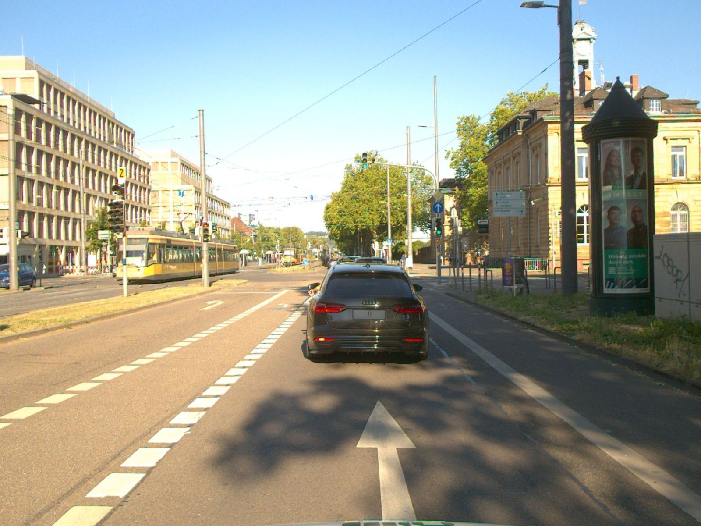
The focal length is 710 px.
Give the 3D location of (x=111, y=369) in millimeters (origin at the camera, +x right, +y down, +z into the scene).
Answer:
(-3240, 1371, 9629)

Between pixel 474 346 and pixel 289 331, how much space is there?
13.5 feet

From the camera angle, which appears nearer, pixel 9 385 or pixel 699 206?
pixel 9 385

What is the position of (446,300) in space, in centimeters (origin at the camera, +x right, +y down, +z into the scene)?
(323, 119, 2372)

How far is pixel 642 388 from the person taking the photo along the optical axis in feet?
27.3

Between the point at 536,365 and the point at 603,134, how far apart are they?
8.16 meters

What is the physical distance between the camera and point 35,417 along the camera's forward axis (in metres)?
6.78

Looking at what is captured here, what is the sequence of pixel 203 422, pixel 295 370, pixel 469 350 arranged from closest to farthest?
pixel 203 422
pixel 295 370
pixel 469 350

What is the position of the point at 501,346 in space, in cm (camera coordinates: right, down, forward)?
(259, 136, 1209)

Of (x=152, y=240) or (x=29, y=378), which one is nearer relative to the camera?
(x=29, y=378)

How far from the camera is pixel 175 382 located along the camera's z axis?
872 centimetres

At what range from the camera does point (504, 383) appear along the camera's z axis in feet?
28.4

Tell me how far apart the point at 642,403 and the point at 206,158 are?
102ft

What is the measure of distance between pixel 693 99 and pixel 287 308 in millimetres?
43903

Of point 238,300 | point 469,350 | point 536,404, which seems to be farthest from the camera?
point 238,300

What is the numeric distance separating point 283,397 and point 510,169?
54.1 metres

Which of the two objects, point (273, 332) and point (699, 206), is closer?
point (273, 332)

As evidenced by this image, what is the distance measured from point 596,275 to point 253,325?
808 centimetres

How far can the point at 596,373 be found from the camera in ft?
30.7

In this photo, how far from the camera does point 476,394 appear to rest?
7.92 meters

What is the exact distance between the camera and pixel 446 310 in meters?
19.5

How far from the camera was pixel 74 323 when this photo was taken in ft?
50.6

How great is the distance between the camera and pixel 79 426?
6470 millimetres
